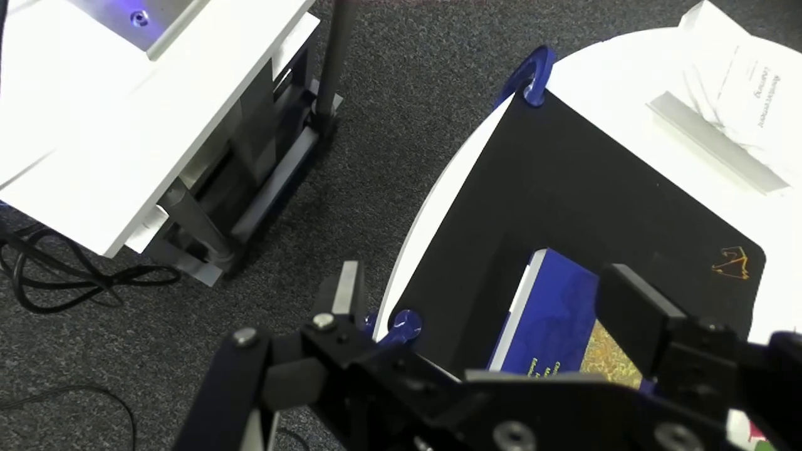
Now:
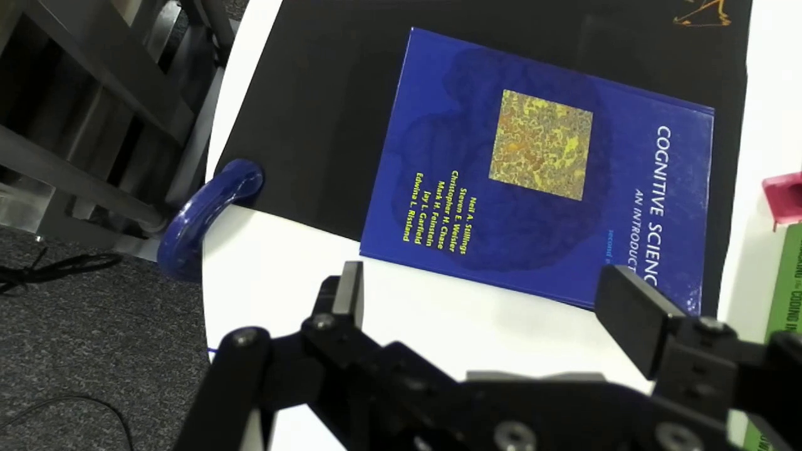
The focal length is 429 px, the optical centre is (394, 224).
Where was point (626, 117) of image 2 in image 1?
hidden
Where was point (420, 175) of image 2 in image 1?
[535, 360]
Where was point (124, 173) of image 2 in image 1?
[203, 198]
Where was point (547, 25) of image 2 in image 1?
[627, 253]
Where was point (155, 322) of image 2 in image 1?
[186, 335]
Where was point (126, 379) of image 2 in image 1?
[145, 383]
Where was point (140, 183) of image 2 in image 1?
[212, 210]
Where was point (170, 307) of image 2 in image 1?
[202, 325]
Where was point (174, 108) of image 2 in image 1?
[267, 159]
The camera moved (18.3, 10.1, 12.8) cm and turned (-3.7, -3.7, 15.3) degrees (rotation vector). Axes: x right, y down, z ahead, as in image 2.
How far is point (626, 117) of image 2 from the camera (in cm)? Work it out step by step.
Match in image 1: hidden, so can't triangulate
Depth ≈ 34.2 cm
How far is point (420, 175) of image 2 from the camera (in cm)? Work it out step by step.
Match in image 1: (535, 360)
Lens distortion: small
Without the rotation = (535, 360) rotated by (3.7, 3.7, -15.3) degrees = (592, 288)
Shift in x = 592 − 420 = 172 px
Pixels from centre = 592 − 394 = 198 px
Depth = (focal length × move right − pixels from centre × move ahead) / shift = (429 × 18.3 − 198 × 12.8) / 172 = (7850.7 − 2534.4) / 172 = 5316.3 / 172 = 30.9 cm
